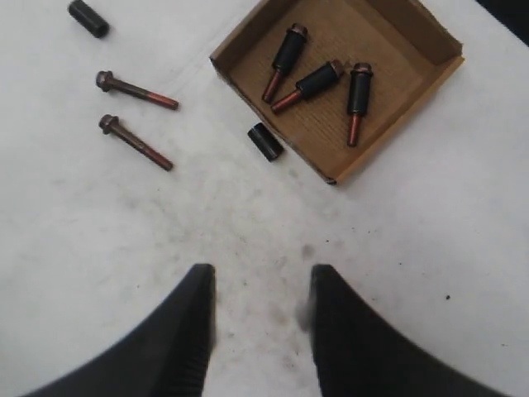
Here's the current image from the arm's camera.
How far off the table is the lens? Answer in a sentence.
It's 37.4 cm up.
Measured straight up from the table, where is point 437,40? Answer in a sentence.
Its height is 3.1 cm.
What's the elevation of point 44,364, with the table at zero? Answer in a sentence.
It's 0.0 cm up.
